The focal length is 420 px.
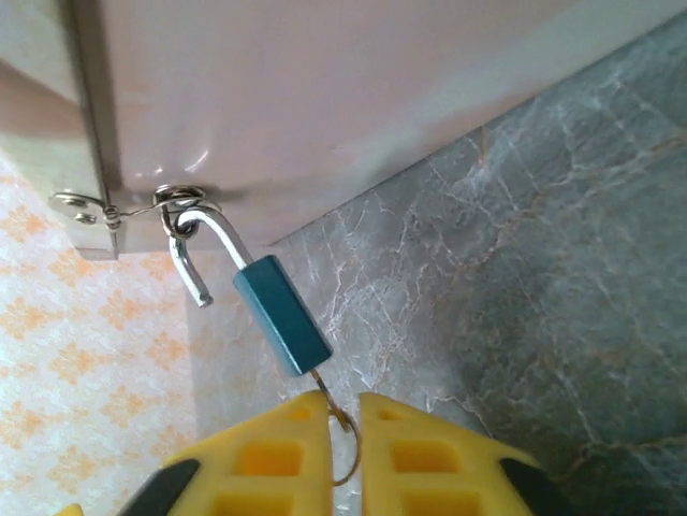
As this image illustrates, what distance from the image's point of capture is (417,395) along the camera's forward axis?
0.11m

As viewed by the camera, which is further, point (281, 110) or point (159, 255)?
point (159, 255)

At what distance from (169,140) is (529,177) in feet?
0.22

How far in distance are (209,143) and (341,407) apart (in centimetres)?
5.8

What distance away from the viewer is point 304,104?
0.234 feet

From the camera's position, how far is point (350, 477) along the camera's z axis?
0.15 m

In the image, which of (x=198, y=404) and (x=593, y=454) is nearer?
(x=593, y=454)

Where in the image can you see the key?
(320, 383)

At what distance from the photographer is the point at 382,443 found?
2.72 inches

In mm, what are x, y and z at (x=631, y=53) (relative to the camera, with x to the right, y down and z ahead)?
(41, -29, 60)

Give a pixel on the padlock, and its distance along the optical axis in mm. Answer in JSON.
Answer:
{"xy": [280, 313], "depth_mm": 85}

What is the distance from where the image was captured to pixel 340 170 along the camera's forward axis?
0.11 metres

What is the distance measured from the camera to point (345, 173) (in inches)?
4.32

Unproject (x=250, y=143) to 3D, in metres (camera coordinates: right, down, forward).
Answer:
(-0.020, -0.022, 0.084)

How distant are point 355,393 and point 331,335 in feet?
0.08

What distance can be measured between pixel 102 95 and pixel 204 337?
17.41 inches

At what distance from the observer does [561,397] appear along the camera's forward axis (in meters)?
0.07

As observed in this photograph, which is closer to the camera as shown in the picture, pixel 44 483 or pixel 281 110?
pixel 281 110

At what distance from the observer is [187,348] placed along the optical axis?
66.9cm
